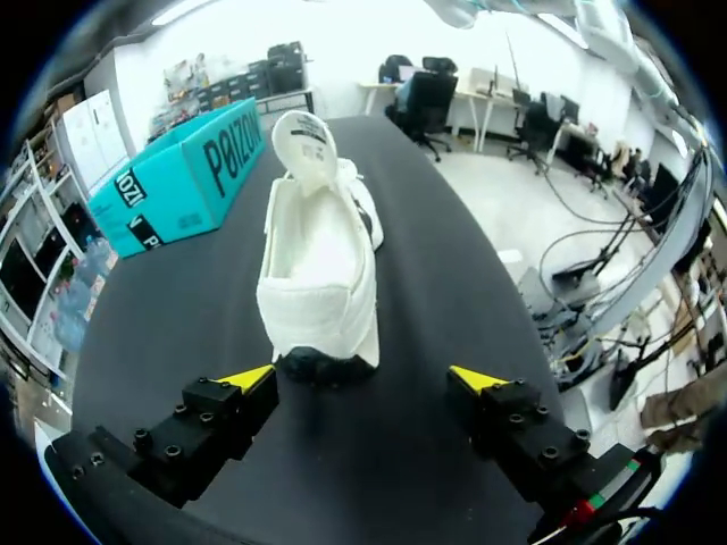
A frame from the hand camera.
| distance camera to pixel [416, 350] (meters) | 0.21 |
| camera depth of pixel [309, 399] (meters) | 0.18 |
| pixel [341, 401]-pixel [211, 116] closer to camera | pixel [341, 401] |
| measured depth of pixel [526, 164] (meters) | 2.35 |
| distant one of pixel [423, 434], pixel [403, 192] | pixel [403, 192] |
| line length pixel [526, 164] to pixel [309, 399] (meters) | 3.47 |
